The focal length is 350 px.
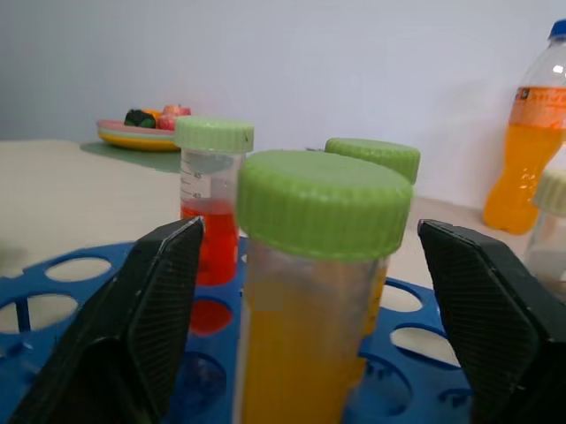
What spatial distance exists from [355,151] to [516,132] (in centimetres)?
40.8

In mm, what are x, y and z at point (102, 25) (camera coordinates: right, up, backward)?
(-428, 447, -824)

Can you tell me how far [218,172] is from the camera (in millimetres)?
143

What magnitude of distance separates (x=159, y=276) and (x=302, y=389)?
0.118 feet

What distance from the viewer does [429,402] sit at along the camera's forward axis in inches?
4.10

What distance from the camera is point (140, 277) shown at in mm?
63

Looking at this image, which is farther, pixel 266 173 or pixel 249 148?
pixel 249 148

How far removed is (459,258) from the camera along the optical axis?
0.254 ft

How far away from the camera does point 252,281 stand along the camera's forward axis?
6.5cm

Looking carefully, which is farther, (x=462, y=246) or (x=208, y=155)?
(x=208, y=155)

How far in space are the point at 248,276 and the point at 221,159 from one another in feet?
0.269

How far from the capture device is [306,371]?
0.067m

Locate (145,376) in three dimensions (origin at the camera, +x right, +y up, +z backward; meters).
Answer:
(-0.023, -0.029, -0.060)

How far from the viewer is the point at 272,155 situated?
0.224 feet

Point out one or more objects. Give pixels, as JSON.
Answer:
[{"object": "green-capped tube", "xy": [324, 291]}]

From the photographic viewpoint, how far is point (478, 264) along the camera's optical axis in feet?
0.229
